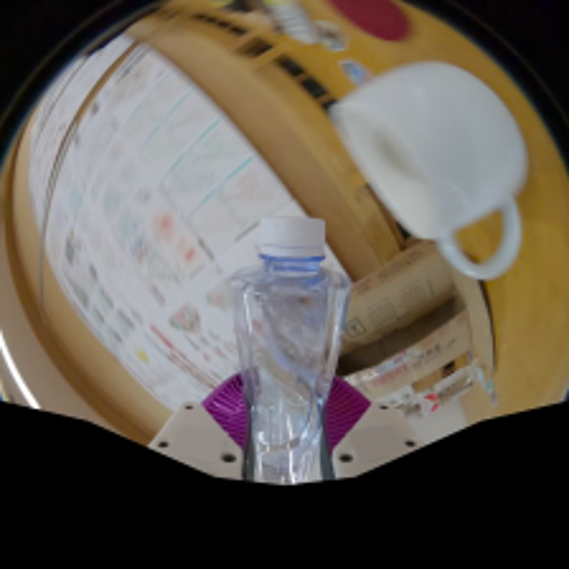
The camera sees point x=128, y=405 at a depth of 1.093 meters.
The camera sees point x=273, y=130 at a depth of 0.378 meters.
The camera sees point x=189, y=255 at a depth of 0.524 meters.
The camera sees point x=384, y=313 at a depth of 0.354 meters.
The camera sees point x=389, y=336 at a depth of 0.381 meters.
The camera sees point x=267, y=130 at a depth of 0.379 meters.
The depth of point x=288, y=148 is 0.395 meters.
